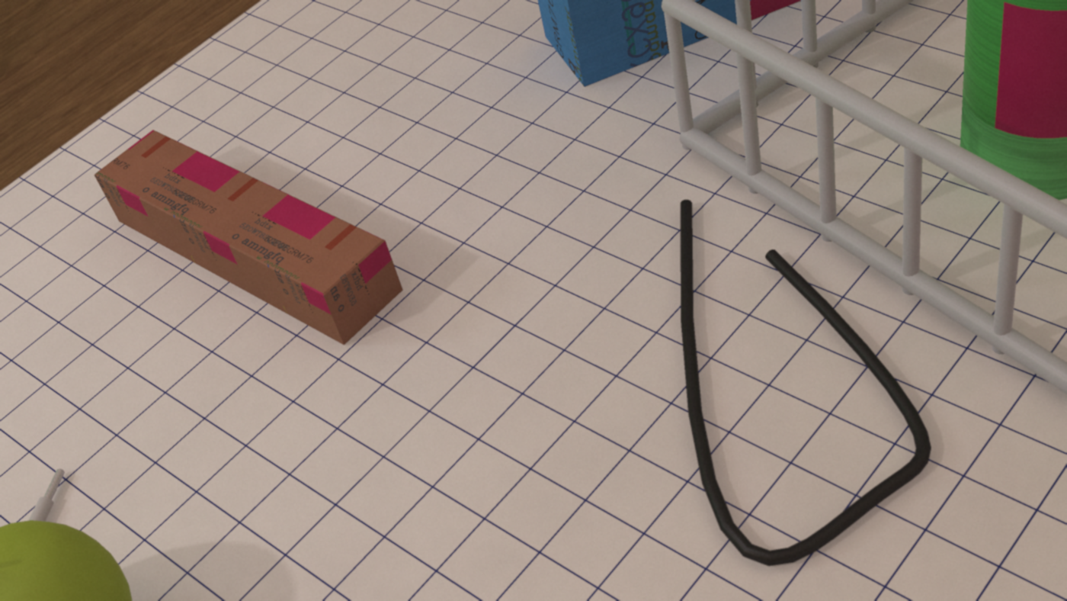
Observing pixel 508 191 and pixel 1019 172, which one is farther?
pixel 508 191

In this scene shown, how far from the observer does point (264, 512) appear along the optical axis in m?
0.621

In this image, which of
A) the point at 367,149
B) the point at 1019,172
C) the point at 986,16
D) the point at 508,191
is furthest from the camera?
the point at 367,149

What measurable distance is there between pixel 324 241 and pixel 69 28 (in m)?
1.994

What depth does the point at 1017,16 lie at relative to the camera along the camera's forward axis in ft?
1.973

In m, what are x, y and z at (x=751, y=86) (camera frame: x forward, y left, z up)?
(0.661, -0.106, 0.104)

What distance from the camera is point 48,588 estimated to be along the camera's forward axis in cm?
52.5

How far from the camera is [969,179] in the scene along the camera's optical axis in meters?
0.554

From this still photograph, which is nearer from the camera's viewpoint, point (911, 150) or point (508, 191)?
point (911, 150)

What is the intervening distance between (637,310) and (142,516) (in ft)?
0.833

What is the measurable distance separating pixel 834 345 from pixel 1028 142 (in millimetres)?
136

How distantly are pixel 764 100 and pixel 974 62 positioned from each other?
0.142 metres

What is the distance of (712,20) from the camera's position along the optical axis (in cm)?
65.4

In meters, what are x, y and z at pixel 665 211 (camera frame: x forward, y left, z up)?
(0.712, -0.069, 0.046)

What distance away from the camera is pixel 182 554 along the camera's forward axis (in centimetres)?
61.3

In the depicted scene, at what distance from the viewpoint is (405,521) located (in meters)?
0.603

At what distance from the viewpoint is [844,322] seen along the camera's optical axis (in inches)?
24.76
